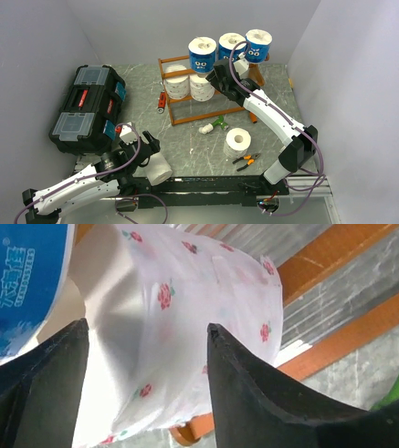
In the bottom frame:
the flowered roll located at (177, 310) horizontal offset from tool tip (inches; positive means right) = 0.5
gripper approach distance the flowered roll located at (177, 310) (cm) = 0.9
